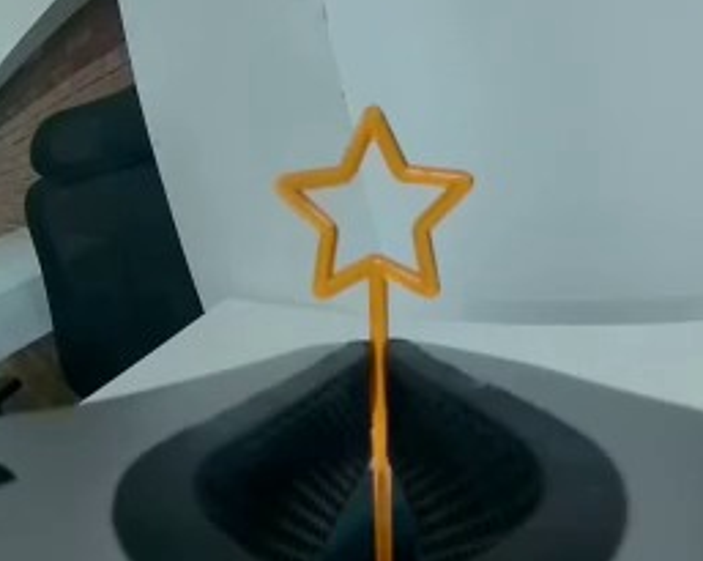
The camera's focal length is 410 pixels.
Which is closer to the camera if you compare the spot at pixel <285, 305> and the spot at pixel <625, 368>? The spot at pixel <625, 368>
The spot at pixel <488, 198> from the spot at pixel <616, 61>, distance? Roughly is fine. 251 millimetres
Distance of the spot at pixel <510, 357> from the lens? Roughly is fine. 387 millimetres
What distance separates the spot at pixel <482, 4> from the camera? Roughly is fine. 416 millimetres
